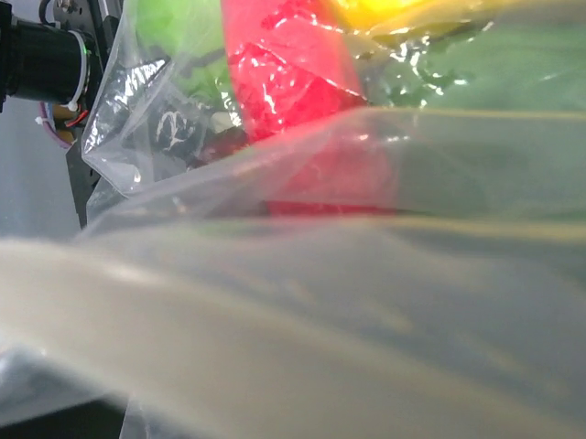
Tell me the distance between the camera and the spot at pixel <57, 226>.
About 409 mm

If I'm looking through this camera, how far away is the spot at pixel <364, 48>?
About 173 mm

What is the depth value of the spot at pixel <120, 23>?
About 294 mm

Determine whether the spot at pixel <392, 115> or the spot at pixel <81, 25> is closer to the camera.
The spot at pixel <392, 115>

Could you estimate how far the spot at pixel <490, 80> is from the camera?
About 148 mm

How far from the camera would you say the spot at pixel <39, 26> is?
About 298 mm

